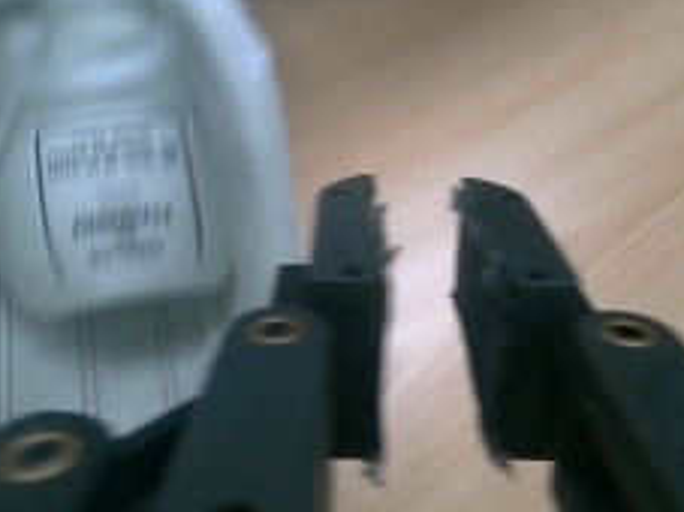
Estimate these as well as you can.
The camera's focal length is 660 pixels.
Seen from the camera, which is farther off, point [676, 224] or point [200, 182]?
Point [676, 224], I'd say.
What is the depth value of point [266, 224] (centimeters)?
Close to 14.9 cm.
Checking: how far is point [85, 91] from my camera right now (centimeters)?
Roughly 16.3 cm.
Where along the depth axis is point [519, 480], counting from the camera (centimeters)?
About 18.5 cm from the camera.
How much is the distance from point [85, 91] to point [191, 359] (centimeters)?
About 7.2 cm apart.
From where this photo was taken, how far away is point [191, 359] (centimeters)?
The depth is 17.2 cm.
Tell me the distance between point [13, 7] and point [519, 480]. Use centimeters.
That's roughly 18.4 cm.
